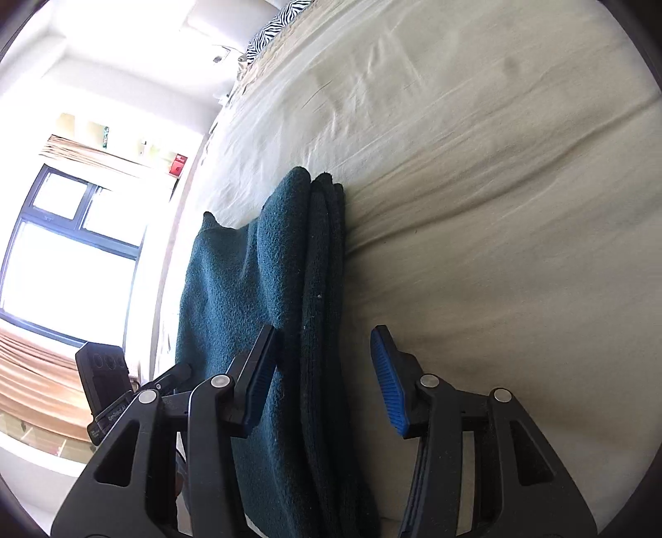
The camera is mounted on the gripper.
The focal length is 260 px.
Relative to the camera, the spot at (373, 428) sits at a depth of 102mm.
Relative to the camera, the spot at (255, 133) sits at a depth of 372mm.
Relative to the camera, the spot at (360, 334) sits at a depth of 125mm.
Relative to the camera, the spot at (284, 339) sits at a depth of 114mm.
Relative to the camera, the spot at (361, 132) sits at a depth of 168mm.
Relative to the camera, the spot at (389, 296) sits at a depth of 118mm.
